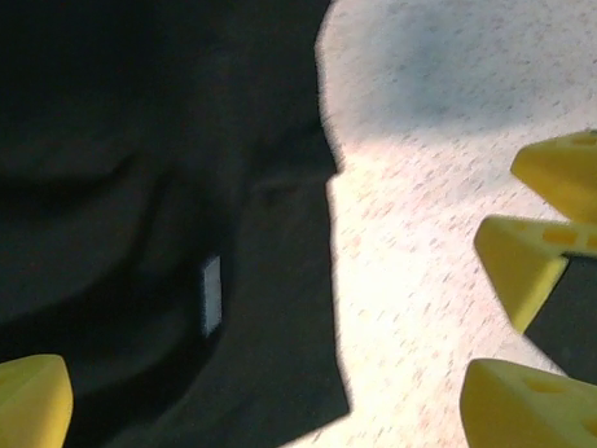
If an object sitting exactly at the photo's centre swapped places with the shirt at 77,174, which way would that object move, left or right? Answer: Left
Suppose the arm on whichever side of the frame is closer handles the shirt at 77,174. Is that the right-side arm? Answer: No
